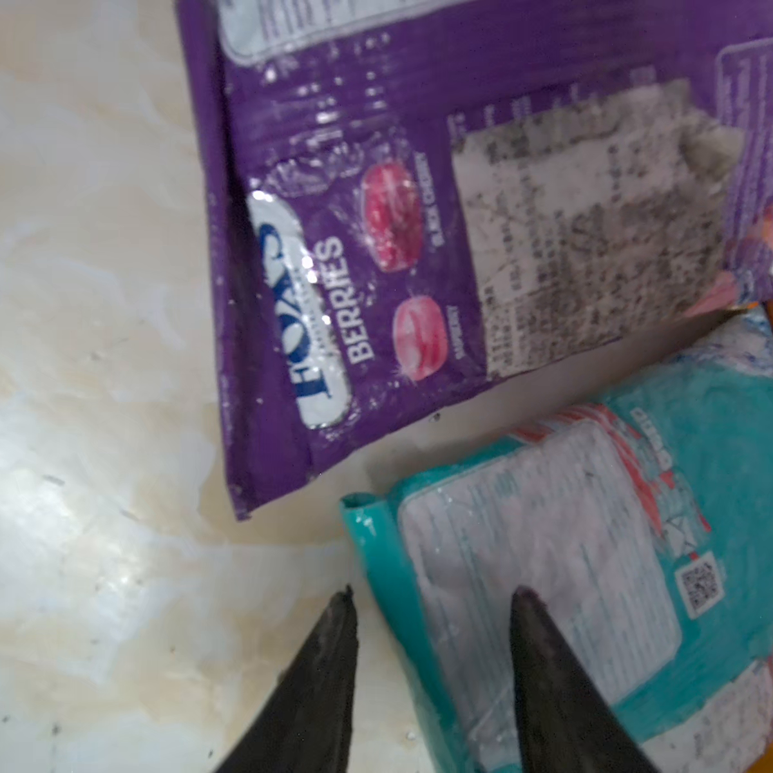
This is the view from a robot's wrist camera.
Q: Which would survive longer if the image were gradually cropped from the left: the teal packet at (635, 505) or the purple packet at (497, 183)?
A: the teal packet
Q: If objects are stored in an array ordered by image column, with index 0 at the left, which gets the last index: the teal packet at (635, 505) or the purple packet at (497, 183)?
A: the teal packet
